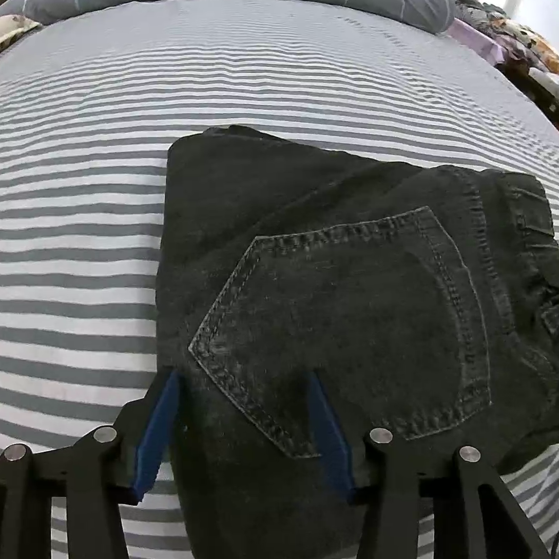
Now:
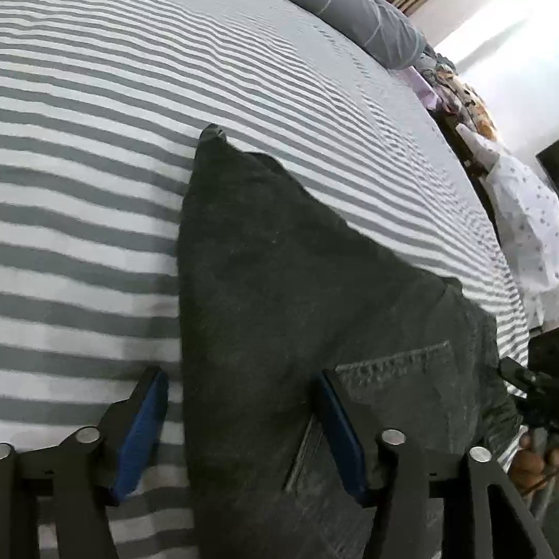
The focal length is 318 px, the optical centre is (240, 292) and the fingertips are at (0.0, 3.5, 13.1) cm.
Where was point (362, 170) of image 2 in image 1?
[382, 122]
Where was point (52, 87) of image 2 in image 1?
[104, 135]
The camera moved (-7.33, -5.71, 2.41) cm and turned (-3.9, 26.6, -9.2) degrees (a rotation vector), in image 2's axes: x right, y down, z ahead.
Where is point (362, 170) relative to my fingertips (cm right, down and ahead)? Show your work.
Same point in image 1: (382, 122)
Lens distortion: too large to triangulate
Depth by eye ~ 25.6 cm
Right of the camera ~ 11.0 cm
Down from the camera ~ -11.1 cm
Offset = (right, down, depth) - fingertips = (11.0, -11.1, 25.6) - (0.0, 3.5, 13.1) = (11.0, -14.6, 12.5) cm
Would the fingertips close on that exact spot? no
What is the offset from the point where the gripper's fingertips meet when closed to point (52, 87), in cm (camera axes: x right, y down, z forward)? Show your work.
Same point in image 1: (104, 135)
Lens distortion: too large to triangulate
Depth by eye ~ 11.7 cm
Right of the camera ~ -9.8 cm
Down from the camera ~ -10.7 cm
Offset = (right, down, depth) - fingertips = (-9.8, -10.7, 11.7) - (0.0, 3.5, 13.1) = (-9.8, -14.2, -1.4) cm
Would the fingertips close on that exact spot? no
